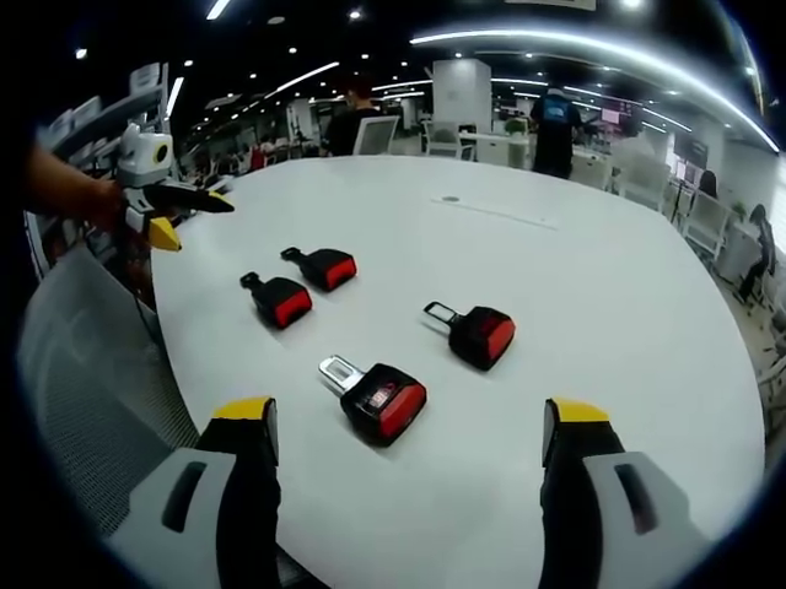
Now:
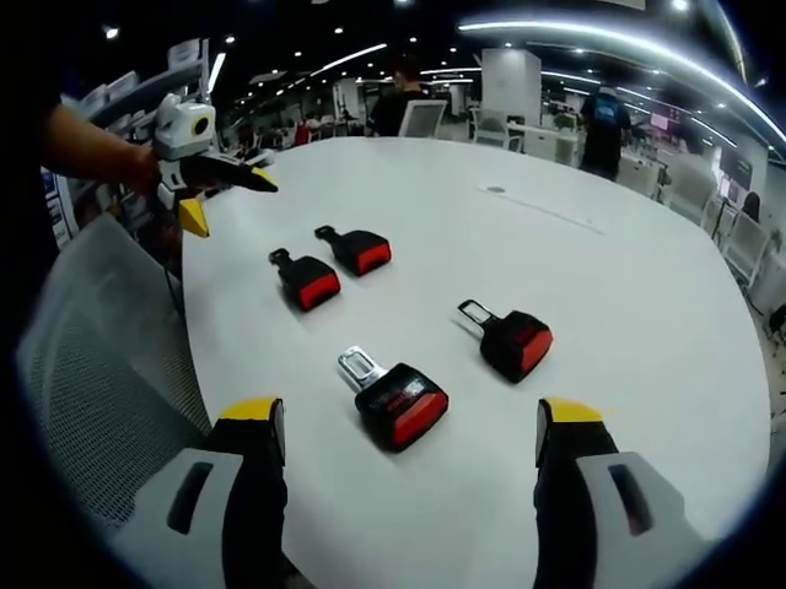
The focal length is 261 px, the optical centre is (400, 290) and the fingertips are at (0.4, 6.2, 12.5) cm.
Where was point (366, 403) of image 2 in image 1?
[351, 402]
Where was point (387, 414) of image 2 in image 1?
[372, 410]
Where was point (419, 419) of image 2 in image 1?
[402, 411]
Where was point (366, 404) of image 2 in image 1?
[351, 403]
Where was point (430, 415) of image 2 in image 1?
[412, 406]
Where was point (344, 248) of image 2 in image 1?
[311, 267]
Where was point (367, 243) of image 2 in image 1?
[333, 260]
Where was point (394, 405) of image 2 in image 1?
[377, 401]
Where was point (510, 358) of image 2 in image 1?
[476, 349]
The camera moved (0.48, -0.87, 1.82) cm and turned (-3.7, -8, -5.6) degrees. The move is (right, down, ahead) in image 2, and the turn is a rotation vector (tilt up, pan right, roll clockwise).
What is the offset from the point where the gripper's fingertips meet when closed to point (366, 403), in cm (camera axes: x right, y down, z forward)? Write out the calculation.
Match in image 1: (351, 402)
Lens distortion: small
Without the rotation = (351, 402) rotated by (3.7, 8, 5.6) degrees = (379, 377)
Parallax in y = 377 - 403 = -26 px
Pixels from centre = 377 - 290 = 87 px
Depth = (focal length · move down - pixels from centre · move ahead) / parallax = (261 · (-0.87) - 87 · 1.82) / (-26) = (-227.07 - 158.34) / (-26) = -385.41 / (-26) = 14.8 cm
Right of the camera ≈ -2.0 cm
Down from the camera ≈ 6.9 cm
Offset = (right, down, depth) - fingertips = (-2.0, 6.9, 14.8) - (0.4, 6.2, 12.5) = (-2.4, 0.7, 2.3) cm
Would the fingertips close on that exact spot? no
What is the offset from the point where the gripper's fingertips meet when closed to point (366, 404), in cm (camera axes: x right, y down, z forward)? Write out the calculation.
Match in image 1: (351, 403)
Lens distortion: small
Without the rotation = (351, 403) rotated by (3.7, 8, 5.6) degrees = (379, 378)
Parallax in y = 378 - 404 = -26 px
Pixels from centre = 378 - 290 = 88 px
Depth = (focal length · move down - pixels from centre · move ahead) / parallax = (261 · (-0.87) - 88 · 1.82) / (-26) = (-227.07 - 160.16) / (-26) = -387.23 / (-26) = 14.9 cm
Right of the camera ≈ -2.1 cm
Down from the camera ≈ 7.0 cm
Offset = (right, down, depth) - fingertips = (-2.1, 7.0, 14.9) - (0.4, 6.2, 12.5) = (-2.5, 0.8, 2.4) cm
Would the fingertips close on that exact spot? no
